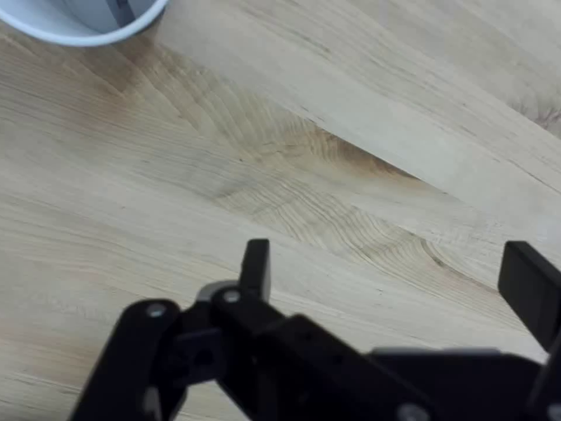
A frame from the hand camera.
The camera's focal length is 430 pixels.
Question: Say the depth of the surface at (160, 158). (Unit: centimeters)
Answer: 30.2

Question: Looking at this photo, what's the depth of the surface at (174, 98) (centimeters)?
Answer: 29.3

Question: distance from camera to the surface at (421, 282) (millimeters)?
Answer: 368

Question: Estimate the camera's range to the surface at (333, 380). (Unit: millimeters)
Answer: 78

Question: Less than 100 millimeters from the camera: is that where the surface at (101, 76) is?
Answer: No.

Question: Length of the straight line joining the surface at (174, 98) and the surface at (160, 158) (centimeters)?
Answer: 4.2

